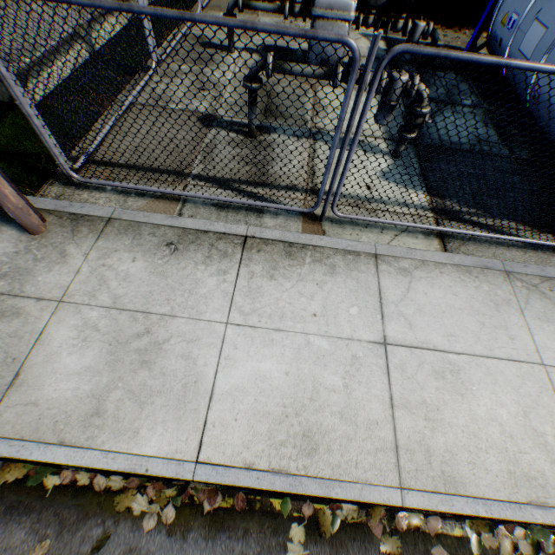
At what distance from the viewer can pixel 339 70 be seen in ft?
13.4

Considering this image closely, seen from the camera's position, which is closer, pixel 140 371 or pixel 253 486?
pixel 253 486

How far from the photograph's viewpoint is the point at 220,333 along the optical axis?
124 inches

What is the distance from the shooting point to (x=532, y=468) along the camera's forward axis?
8.79 ft

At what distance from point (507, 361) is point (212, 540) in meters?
3.59

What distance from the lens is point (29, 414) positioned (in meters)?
2.58

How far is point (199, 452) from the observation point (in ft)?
8.30

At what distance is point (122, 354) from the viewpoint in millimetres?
2934

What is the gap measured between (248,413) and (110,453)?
125 centimetres

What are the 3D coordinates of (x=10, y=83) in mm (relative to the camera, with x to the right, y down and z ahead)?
(-2840, -2064, 2955)

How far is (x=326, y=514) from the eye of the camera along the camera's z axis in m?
2.51

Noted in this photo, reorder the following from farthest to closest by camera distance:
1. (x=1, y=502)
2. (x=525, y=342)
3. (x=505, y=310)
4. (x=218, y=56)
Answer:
(x=218, y=56) → (x=505, y=310) → (x=525, y=342) → (x=1, y=502)

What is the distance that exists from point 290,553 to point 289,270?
9.06ft

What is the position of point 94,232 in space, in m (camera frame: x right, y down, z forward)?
(-2.47, -0.60, 3.74)

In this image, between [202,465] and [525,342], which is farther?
[525,342]

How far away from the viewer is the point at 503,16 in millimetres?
6570

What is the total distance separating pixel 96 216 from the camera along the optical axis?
3891mm

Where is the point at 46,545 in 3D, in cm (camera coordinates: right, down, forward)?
(-188, 219, 226)

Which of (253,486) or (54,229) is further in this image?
(54,229)

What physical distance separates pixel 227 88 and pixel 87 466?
271 inches

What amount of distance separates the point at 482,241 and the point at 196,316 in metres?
4.32

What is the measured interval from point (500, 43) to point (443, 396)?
862cm

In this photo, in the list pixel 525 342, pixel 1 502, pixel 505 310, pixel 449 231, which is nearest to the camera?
pixel 1 502
